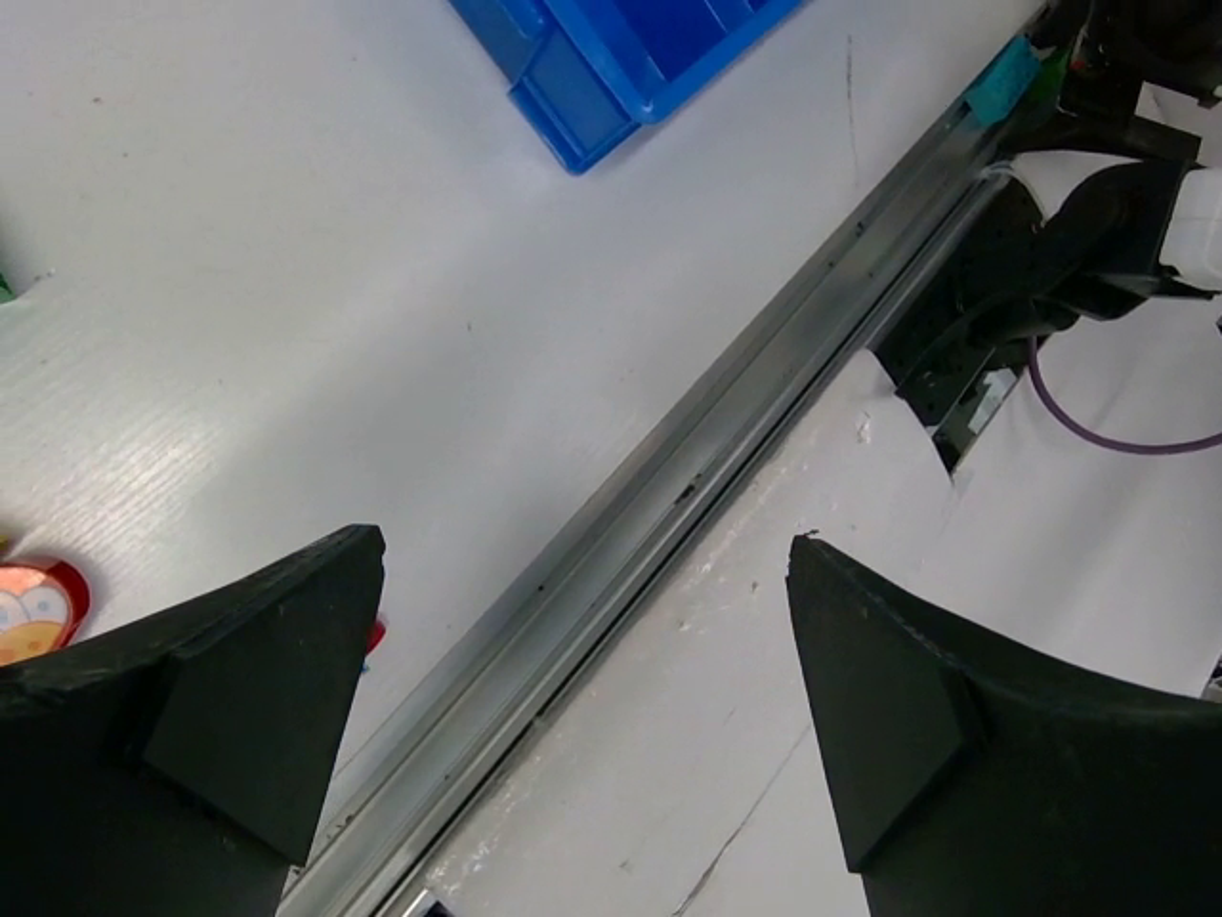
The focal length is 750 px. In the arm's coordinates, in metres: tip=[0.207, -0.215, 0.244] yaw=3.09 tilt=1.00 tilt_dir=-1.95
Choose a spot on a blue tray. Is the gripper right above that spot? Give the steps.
Blue tray: at (596, 67)
Spot straight below the gripper: (382, 516)
Offset right in the picture ≈ 0.068 m
Offset up in the picture ≈ 0.191 m
Picture right, in the arm's axes = (cos(yaw), sin(yaw)) = (cos(3.09), sin(3.09)) = (-0.999, 0.052)
Picture up, in the arm's axes = (-sin(yaw), cos(yaw)) = (-0.052, -0.999)
Move = offset right × picture right + offset up × picture up = 0.068 × (-0.999, 0.052) + 0.191 × (-0.052, -0.999) = (-0.078, -0.187) m
New position = tip + move = (0.207, -0.215) + (-0.078, -0.187) = (0.129, -0.402) m
Length of the move = √((-0.078)² + (-0.187)²) = 0.203 m
Lined up (within 0.02 m)? 0.203 ≥ 0.02, so no
